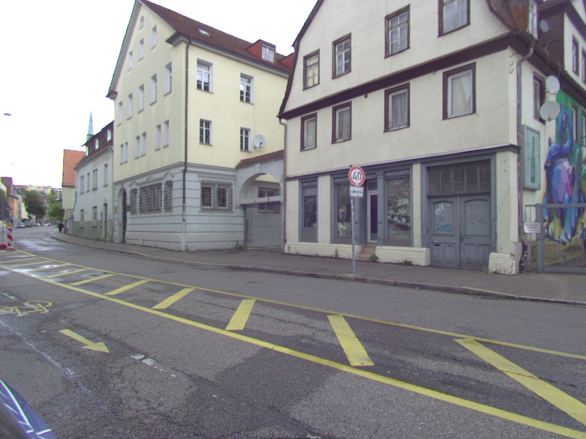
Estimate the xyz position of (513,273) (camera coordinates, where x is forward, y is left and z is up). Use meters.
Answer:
(10.00, -6.14, -1.46)

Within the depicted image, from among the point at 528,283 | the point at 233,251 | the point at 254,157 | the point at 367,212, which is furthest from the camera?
the point at 254,157

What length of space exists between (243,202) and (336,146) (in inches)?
288

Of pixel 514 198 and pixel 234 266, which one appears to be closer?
pixel 514 198

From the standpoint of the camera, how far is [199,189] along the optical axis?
19780mm

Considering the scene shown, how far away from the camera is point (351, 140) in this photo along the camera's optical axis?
578 inches

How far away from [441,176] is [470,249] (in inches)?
119

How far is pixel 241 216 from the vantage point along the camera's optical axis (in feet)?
69.5

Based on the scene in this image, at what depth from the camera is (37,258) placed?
666 inches

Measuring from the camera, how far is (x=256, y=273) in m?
11.9

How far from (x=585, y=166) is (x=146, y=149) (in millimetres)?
22859

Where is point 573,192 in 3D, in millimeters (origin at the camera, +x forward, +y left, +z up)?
(14089, -11051, 1041)

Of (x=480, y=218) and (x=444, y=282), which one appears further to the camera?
(x=480, y=218)

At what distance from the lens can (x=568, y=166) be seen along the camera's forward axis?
13.8 metres

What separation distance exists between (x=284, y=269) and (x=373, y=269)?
2926 millimetres

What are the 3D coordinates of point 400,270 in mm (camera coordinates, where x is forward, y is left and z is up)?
(11415, -3391, -1564)

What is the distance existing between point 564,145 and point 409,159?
6.35m

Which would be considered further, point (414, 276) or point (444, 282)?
point (414, 276)

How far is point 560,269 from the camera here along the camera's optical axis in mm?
10172

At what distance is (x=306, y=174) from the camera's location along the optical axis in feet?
54.6

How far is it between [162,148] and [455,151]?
1561 cm

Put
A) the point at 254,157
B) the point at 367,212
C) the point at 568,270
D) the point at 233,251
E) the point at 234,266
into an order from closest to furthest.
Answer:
the point at 568,270, the point at 234,266, the point at 367,212, the point at 233,251, the point at 254,157

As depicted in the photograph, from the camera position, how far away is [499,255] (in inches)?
408
